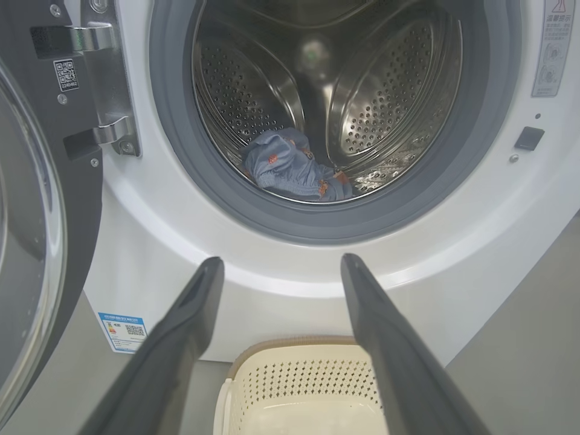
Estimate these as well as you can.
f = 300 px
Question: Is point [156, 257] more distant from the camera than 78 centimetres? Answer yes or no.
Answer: no

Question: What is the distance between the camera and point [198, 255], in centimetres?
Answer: approximately 34.6 centimetres

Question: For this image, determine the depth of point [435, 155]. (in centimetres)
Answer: approximately 31.8 centimetres

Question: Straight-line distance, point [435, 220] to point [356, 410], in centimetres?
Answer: approximately 34.6 centimetres

